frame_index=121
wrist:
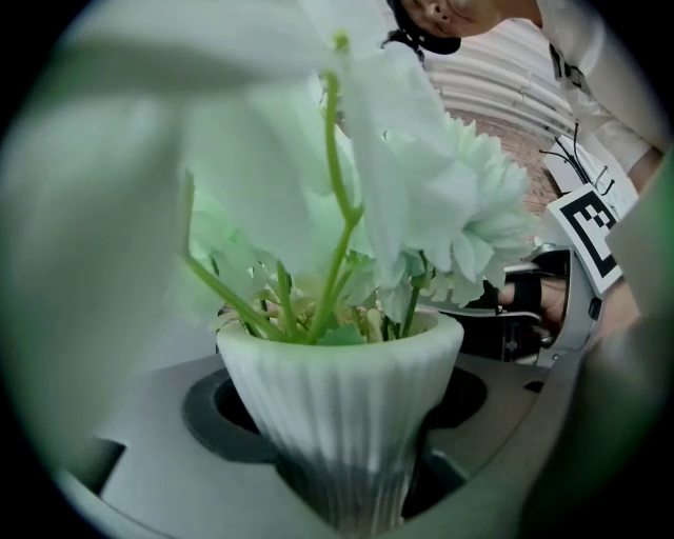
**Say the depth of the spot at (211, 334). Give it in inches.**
Somewhere near 23.5in.

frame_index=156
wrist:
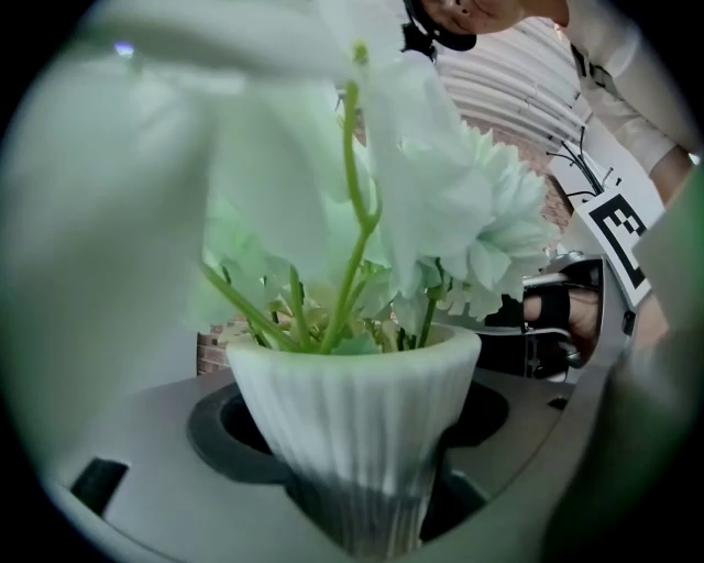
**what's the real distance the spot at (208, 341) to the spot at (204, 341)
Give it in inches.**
roughly 1.2in

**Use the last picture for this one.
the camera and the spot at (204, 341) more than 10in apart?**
yes

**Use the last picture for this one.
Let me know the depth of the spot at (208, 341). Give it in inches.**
21.5in, roughly.

